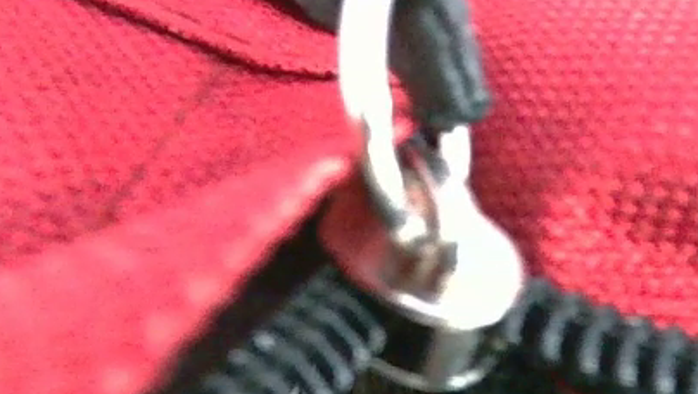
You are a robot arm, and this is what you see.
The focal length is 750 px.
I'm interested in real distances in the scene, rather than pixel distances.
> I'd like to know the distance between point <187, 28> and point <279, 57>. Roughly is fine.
The distance is about 12 mm.
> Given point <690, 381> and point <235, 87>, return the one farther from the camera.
Point <235, 87>, I'd say.
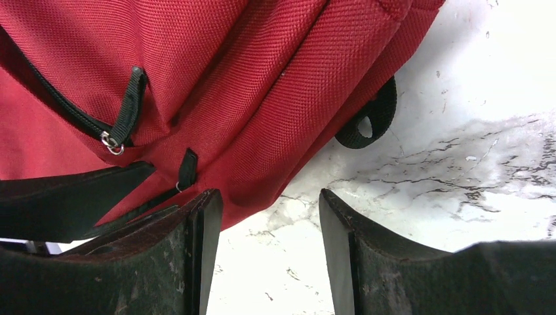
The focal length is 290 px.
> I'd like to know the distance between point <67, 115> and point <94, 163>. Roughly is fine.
The distance is about 99 mm.
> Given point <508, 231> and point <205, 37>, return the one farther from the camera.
Point <508, 231>, I'd say.
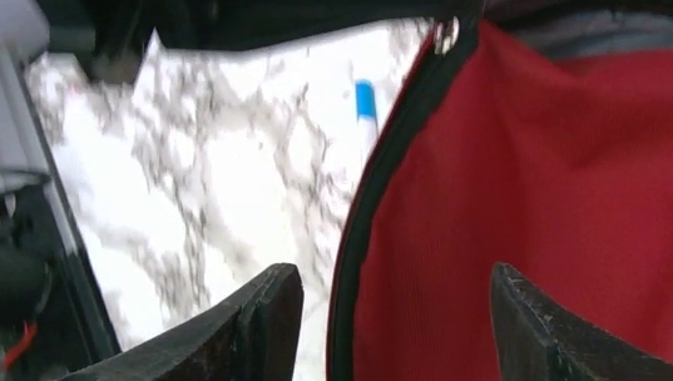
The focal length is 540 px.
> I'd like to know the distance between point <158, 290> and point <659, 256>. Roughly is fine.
The distance is about 337 mm.
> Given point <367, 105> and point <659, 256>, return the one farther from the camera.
Point <367, 105>, I'd say.
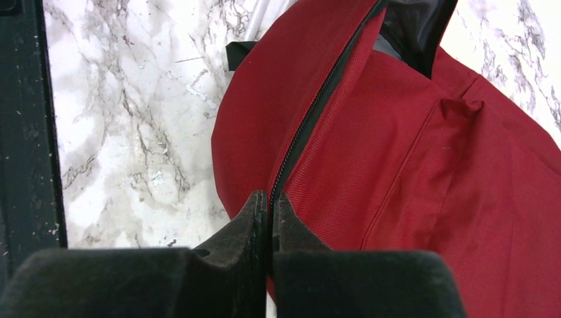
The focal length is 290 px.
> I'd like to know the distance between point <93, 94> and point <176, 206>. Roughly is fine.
The distance is about 143 mm.
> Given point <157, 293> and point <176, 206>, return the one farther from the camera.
Point <176, 206>, I'd say.
